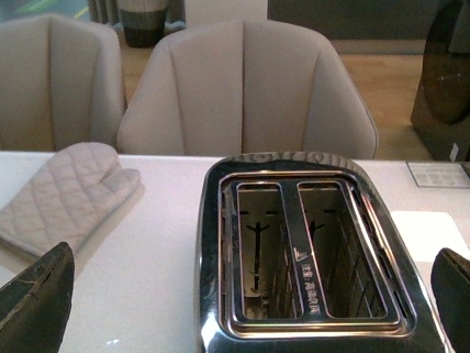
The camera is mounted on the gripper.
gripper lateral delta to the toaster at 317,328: 5.3 cm right
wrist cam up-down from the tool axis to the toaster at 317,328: 14.8 cm down
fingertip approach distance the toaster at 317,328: 10.2 cm
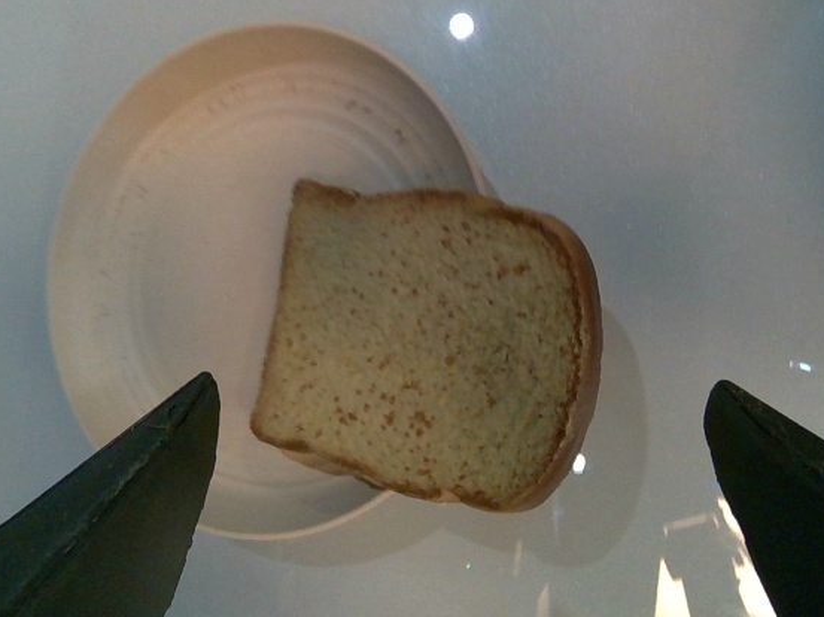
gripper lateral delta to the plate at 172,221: 12.7 cm left
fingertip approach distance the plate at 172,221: 18.7 cm
